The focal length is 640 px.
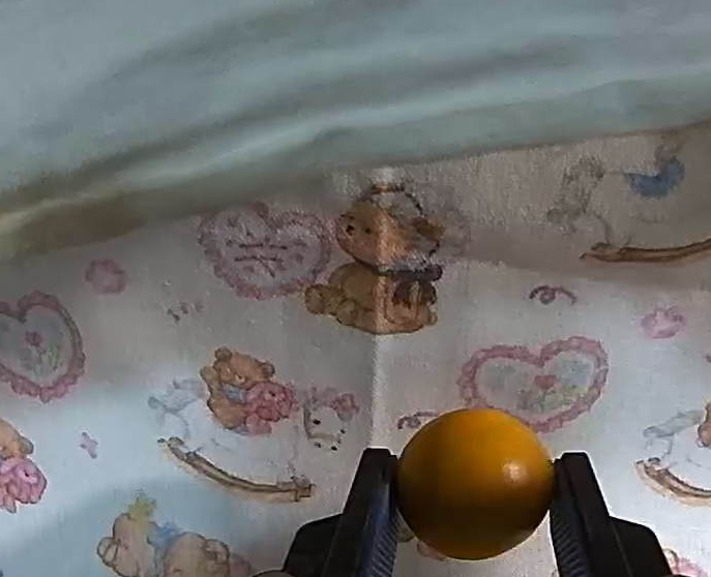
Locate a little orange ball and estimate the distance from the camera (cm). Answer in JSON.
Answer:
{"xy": [474, 485], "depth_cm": 10.3}

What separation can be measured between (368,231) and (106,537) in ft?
0.398

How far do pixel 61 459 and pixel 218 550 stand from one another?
0.172ft

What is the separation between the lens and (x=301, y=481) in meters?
0.165

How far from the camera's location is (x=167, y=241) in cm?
13.6

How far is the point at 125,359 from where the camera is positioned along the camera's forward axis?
153 millimetres

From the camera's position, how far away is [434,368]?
14.8cm

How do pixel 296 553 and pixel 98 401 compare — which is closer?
pixel 296 553

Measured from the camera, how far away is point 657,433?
6.11 inches

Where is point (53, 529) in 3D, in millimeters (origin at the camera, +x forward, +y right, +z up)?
(169, -95, -71)

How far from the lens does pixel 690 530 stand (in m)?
0.164

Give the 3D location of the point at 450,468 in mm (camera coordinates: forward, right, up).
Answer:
(105, 16, -31)

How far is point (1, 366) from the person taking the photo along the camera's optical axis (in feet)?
0.510

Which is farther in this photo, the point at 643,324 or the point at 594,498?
the point at 643,324

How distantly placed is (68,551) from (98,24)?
0.165 m

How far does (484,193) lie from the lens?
0.399 ft

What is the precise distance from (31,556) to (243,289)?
0.114 metres

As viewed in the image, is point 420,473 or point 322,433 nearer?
point 420,473
